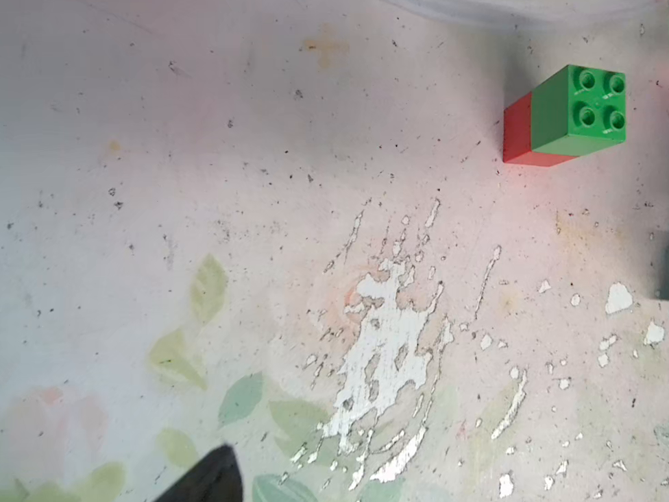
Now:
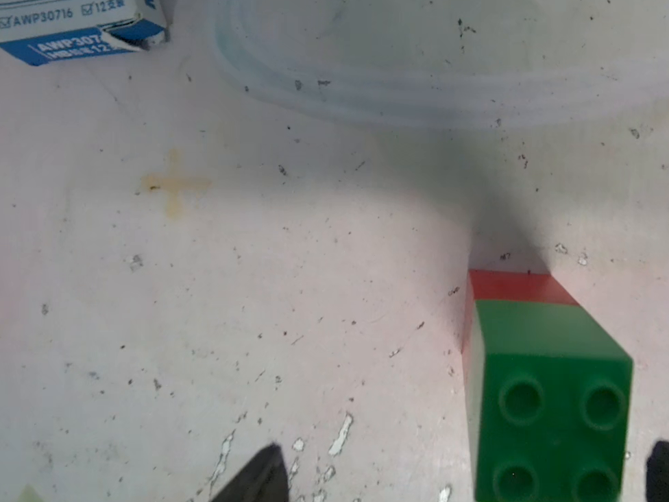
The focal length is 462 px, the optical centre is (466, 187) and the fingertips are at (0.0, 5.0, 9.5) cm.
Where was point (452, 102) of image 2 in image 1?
[490, 13]
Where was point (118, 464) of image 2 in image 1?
[279, 236]
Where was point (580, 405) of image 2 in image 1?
[610, 85]
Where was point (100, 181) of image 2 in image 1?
[274, 40]
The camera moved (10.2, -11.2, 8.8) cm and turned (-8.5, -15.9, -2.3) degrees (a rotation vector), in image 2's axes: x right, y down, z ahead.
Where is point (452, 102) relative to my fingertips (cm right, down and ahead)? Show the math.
Same point in image 1: (490, 13)
Lens distortion: small
Without the rotation = (490, 13) rotated by (8.5, 15.9, 2.3) degrees = (641, -81)
Shift in x = 641 - 452 = 189 px
Pixels from centre = 641 - 466 = 175 px
Depth = (focal length * move right - pixels from centre * move ahead) / shift = (462 * 10.2 - 175 * 8.8) / 189 = (4712.4 - 1540) / 189 = 3172.4 / 189 = 16.8 cm
Right of the camera: about -0.5 cm
Down from the camera: about -2.9 cm
Offset = (right, down, depth) - fingertips = (-0.5, -2.9, 16.8) - (0.0, 5.0, 9.5) = (-0.5, -7.9, 7.3) cm
Between the fingers? no
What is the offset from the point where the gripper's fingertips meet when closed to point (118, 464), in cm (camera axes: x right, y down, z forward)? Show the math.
Same point in image 1: (279, 236)
Lens distortion: small
Without the rotation = (279, 236) rotated by (8.5, 15.9, 2.3) degrees = (417, 161)
Shift in y = 161 - 464 = -303 px
Pixels from centre = 161 - 187 = -26 px
Depth = (focal length * move down - pixels from centre * move ahead) / shift = (462 * (-11.2) - (-26) * 8.8) / (-303) = (-5174.4 - (-228.8)) / (-303) = -4945.6 / (-303) = 16.3 cm
Right of the camera: about -12.3 cm
Down from the camera: about 9.1 cm
Offset = (right, down, depth) - fingertips = (-12.3, 9.1, 16.3) - (0.0, 5.0, 9.5) = (-12.3, 4.1, 6.8) cm
Between the fingers? no
